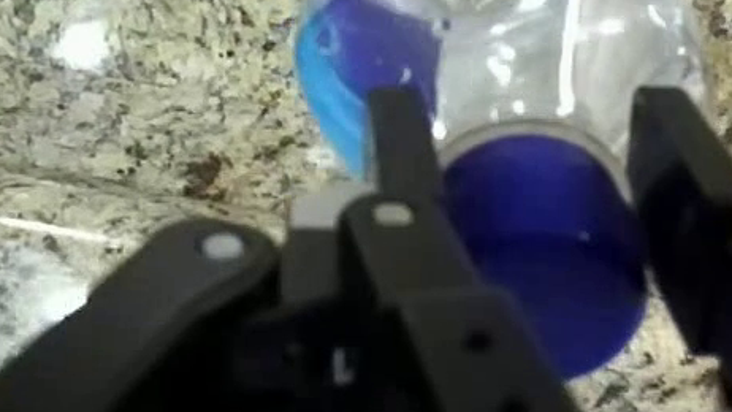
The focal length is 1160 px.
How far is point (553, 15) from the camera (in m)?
0.188
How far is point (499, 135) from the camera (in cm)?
16.9
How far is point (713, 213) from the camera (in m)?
0.136
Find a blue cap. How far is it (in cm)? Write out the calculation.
Location: (542, 216)
Opposite edges: (495, 139), (621, 350)
Apparent size = √((621 − 495)² + (350 − 139)²) = 246 px
Real size ≈ 3.3 cm
Depth = focal length × real size / apparent size = 1160 × 3.3 / 246 = 15.6 cm
